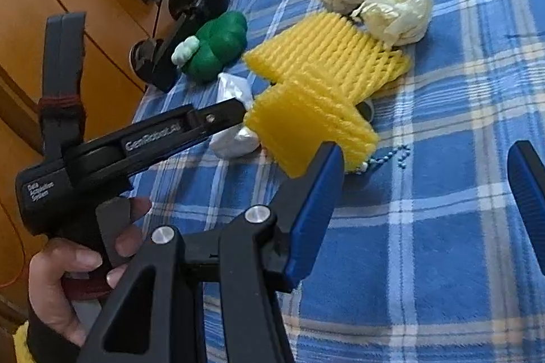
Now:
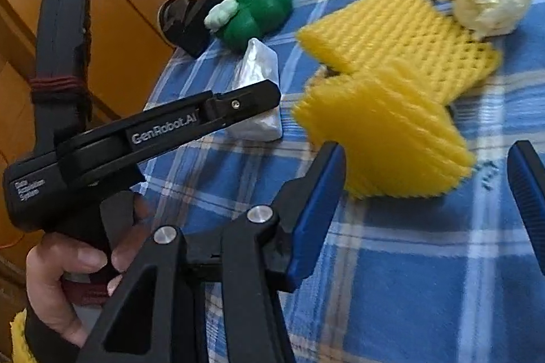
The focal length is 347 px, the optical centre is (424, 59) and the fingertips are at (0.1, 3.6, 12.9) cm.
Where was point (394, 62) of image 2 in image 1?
[308, 67]
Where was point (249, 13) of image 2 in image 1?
[209, 48]
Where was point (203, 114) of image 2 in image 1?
[186, 123]
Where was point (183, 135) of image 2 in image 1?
[169, 142]
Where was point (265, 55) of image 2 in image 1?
[233, 82]
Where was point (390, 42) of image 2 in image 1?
[314, 56]
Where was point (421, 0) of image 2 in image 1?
[342, 21]
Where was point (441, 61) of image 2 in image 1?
[354, 68]
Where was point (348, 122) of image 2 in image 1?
[283, 122]
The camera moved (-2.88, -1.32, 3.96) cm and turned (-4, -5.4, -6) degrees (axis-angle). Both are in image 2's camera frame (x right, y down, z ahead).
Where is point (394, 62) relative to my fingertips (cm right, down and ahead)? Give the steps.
Match in image 1: (308, 67)
Lens distortion: too large to triangulate
Depth by eye ≈ 13.2 cm
Right of the camera = (x - centre x) * depth / focal length = (394 - 424) * 13.2 / 347 = -1.1 cm
Down from the camera = (y - centre y) * depth / focal length = (62 - 59) * 13.2 / 347 = 0.1 cm
From the fingertips = (right, down, depth) - fingertips = (-1.1, 0.1, 13.2) - (0.1, 3.6, 12.9) = (-1.2, -3.5, 0.3) cm
Between the fingers? no
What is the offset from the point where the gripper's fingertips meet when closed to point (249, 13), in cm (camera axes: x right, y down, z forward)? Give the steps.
Match in image 1: (209, 48)
Lens distortion: too large to triangulate
Depth by eye ≈ 28.4 cm
Right of the camera ≈ -15.9 cm
Down from the camera ≈ -4.2 cm
From the fingertips = (right, down, depth) - fingertips = (-15.9, -4.2, 28.4) - (0.1, 3.6, 12.9) = (-16.0, -7.8, 15.5) cm
Between the fingers? no
